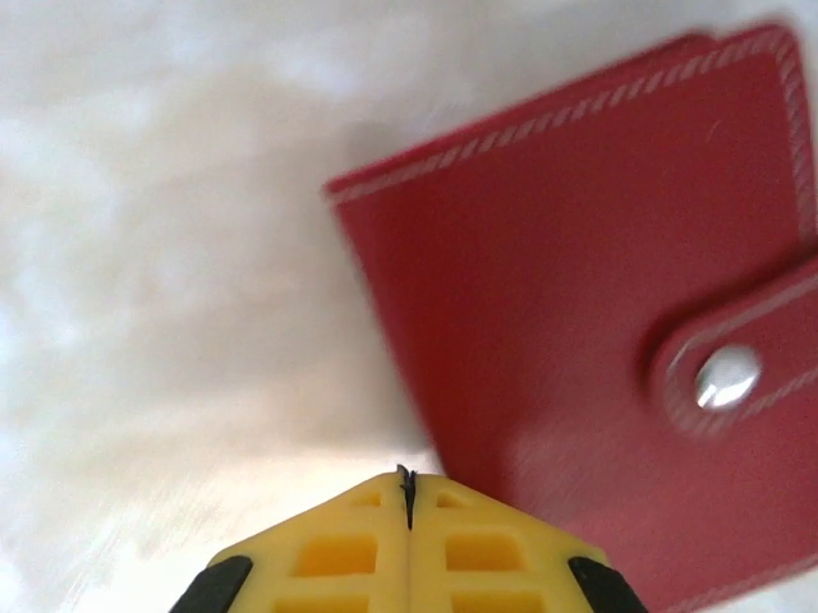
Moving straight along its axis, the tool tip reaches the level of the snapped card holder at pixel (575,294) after one centimetre.
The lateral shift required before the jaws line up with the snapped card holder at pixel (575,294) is three centimetres right.
